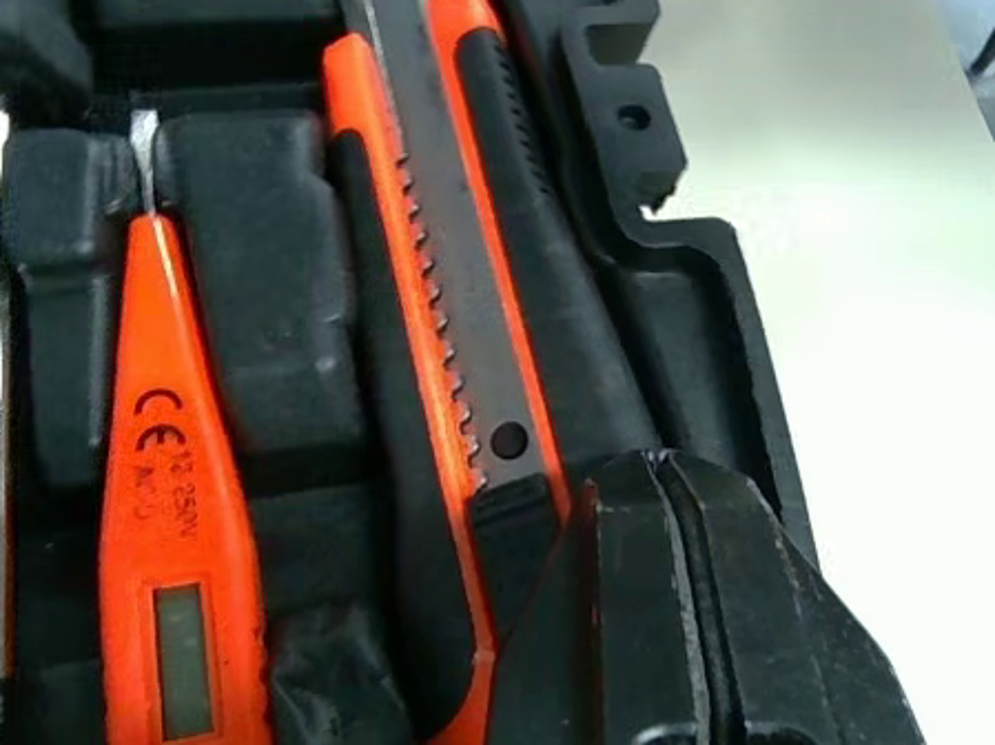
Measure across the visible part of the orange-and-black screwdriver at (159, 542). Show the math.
Real size ≈ 1.6 cm
Opposite edges: (101, 547), (251, 536)
Size in the image = √((251 - 101)² + (547 - 536)²) = 150 px
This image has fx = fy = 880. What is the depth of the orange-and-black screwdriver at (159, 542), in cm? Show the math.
Depth = focal length · real size / size in the image = 880 · 1.6 / 150 = 9.4 cm
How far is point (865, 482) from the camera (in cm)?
13.1
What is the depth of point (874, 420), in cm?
13.5
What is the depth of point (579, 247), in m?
0.116
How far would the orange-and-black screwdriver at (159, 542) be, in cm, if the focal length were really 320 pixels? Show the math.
Depth = focal length · real size / size in the image = 320 · 1.6 / 150 = 3.4 cm
